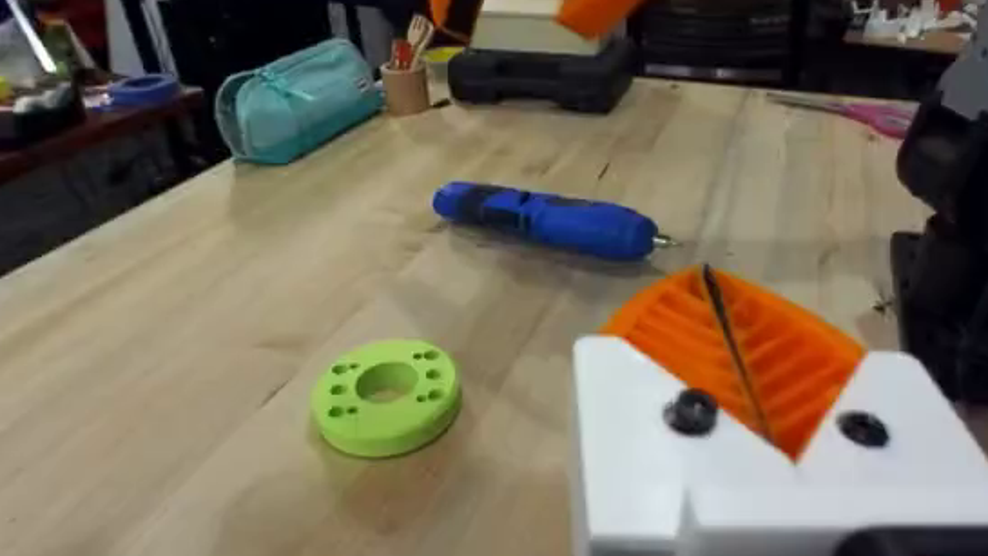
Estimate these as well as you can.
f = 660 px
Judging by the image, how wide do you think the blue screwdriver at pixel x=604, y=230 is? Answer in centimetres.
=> approximately 4.4 cm
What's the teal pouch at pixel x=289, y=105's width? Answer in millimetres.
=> approximately 112 mm
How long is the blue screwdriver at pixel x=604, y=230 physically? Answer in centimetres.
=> approximately 21.7 cm
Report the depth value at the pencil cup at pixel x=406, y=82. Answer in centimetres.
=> approximately 86.9 cm
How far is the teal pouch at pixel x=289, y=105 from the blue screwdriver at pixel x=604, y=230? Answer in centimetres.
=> approximately 43.6 cm
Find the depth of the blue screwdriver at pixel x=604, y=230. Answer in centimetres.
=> approximately 53.8 cm
